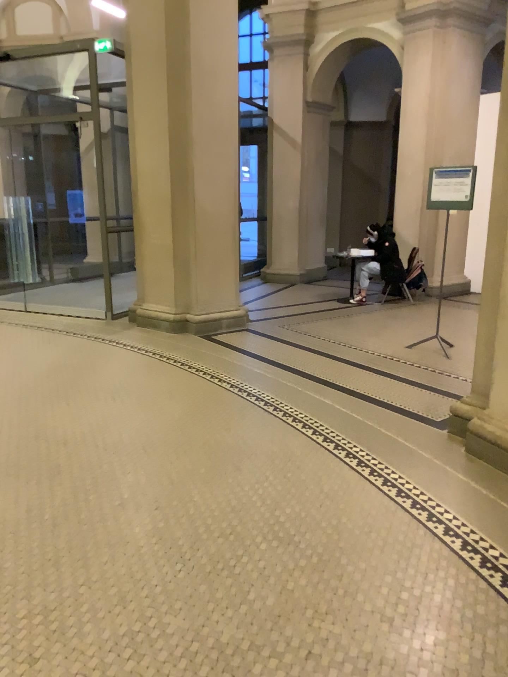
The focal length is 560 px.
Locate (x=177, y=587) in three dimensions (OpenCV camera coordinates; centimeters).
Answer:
(-30, 102, 223)

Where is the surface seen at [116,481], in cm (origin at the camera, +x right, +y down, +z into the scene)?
(-74, 82, 305)

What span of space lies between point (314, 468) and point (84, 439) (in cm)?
148

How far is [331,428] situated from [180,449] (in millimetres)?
1035

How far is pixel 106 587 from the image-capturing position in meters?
2.22

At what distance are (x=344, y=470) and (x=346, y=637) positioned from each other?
4.16ft

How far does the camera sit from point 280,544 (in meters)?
2.51

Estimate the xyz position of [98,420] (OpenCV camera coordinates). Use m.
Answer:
(-1.07, 0.62, 3.88)

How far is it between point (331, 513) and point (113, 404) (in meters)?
2.04

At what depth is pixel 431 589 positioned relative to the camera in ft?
7.28

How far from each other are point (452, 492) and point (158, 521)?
154 cm

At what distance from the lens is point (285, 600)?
7.10ft

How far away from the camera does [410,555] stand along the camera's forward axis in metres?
2.43

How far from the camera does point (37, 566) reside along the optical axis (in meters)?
2.34

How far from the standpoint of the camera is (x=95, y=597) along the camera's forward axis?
7.08 feet

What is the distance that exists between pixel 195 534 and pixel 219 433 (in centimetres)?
116

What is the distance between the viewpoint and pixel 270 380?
4.75 metres

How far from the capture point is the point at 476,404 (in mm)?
3523
